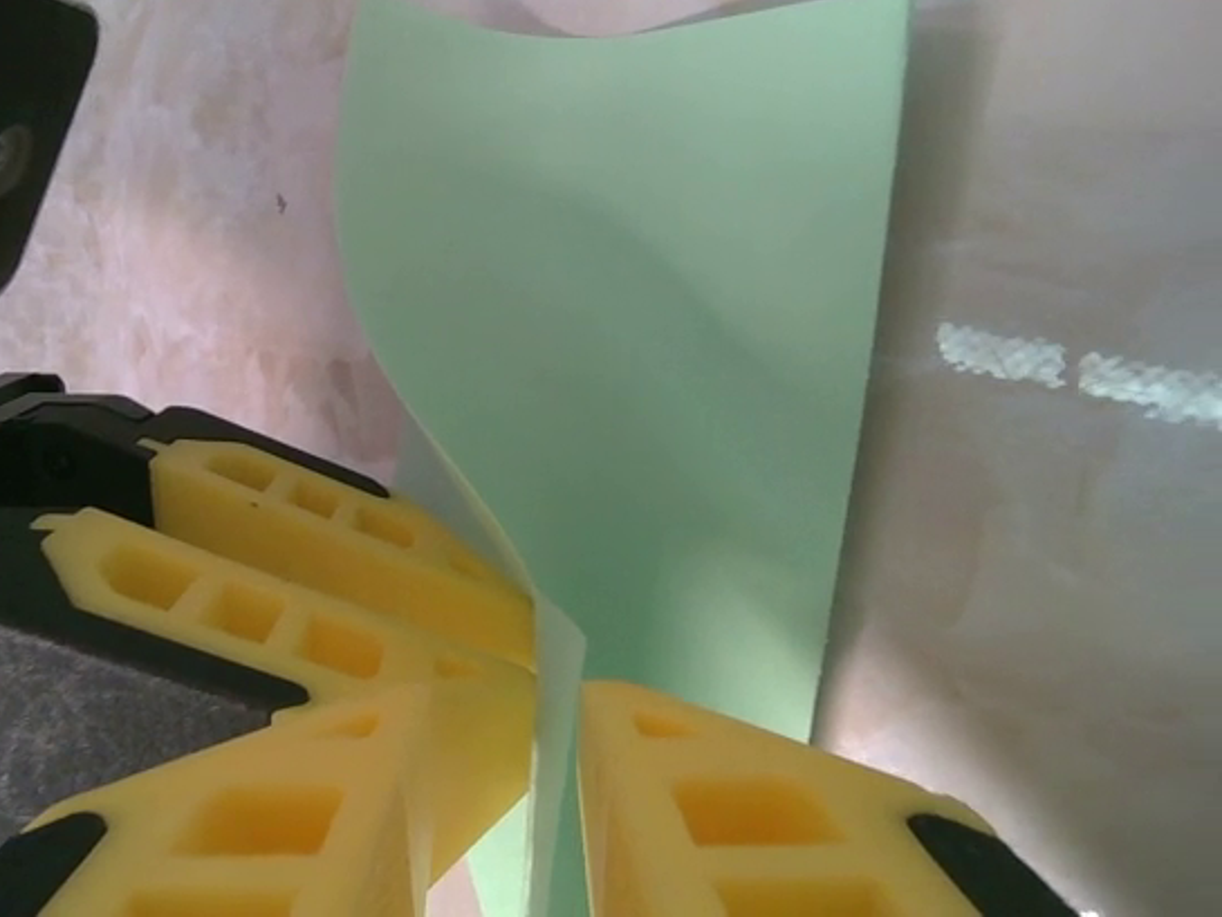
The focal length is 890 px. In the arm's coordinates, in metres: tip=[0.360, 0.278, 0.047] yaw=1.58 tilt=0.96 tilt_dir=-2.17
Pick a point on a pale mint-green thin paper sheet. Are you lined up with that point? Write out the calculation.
Pale mint-green thin paper sheet: pixel (684, 337)
Where the gripper would land if lowered vertically: (711, 663)
Offset right in the picture: about -0.003 m
Offset up in the picture: about 0.043 m
Picture right, in the arm's axes = (cos(yaw), sin(yaw)) = (cos(1.58), sin(1.58)) = (-0.009, 1.000)
Picture up, in the arm's axes = (-sin(yaw), cos(yaw)) = (-1.000, -0.009)
Move = offset right * picture right + offset up * picture up = -0.003 * (-0.009, 1.000) + 0.043 * (-1.000, -0.009) = (-0.043, -0.003) m
Goal = tip + move = (0.360, 0.278) + (-0.043, -0.003) = (0.317, 0.275) m
Length of the move = sqrt((-0.043)^2 + (-0.003)^2) = 0.043 m
Lined up (within 0.02 m)? 0.043 >= 0.02, so no
